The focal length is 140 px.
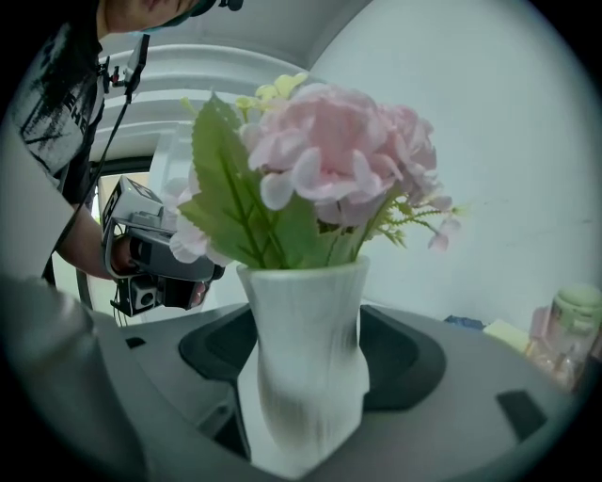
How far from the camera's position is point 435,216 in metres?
0.31

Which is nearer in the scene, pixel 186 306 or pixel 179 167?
pixel 186 306

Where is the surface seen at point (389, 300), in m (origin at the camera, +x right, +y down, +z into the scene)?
(0.305, 0.223, 0.439)

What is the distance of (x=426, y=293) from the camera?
33.1cm

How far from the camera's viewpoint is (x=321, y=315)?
5.9 centimetres

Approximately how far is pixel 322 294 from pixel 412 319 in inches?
1.88

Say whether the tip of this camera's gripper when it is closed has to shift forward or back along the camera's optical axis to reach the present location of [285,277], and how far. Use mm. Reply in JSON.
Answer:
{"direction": "back", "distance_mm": 51}

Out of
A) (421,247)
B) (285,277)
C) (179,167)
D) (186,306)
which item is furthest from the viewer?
(179,167)

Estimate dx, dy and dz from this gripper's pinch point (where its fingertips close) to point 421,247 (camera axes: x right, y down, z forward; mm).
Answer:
(356, -26, 245)

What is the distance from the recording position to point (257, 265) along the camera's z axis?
0.07 metres

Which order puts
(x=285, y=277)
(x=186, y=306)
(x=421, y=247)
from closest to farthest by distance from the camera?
(x=285, y=277) → (x=186, y=306) → (x=421, y=247)

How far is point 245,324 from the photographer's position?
0.07m

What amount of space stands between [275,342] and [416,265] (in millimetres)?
468

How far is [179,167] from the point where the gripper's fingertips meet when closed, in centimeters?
113.6

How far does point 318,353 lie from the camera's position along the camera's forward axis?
2.48 inches

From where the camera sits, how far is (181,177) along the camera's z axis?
0.70 meters

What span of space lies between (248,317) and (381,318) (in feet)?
0.24

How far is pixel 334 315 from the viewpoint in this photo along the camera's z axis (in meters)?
0.06

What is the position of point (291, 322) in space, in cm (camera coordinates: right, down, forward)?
(-0.6, 3.9, 5.9)

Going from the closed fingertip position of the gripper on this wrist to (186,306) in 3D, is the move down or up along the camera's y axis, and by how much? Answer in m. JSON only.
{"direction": "down", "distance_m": 0.026}

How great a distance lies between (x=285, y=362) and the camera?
0.211 feet

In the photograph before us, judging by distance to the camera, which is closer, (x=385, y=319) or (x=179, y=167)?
(x=385, y=319)

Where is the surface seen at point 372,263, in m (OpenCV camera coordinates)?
(0.257, 0.095, 0.506)

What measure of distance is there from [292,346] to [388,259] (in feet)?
1.61

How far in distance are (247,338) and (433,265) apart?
472mm

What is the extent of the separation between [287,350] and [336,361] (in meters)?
0.03

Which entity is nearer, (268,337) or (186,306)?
(268,337)
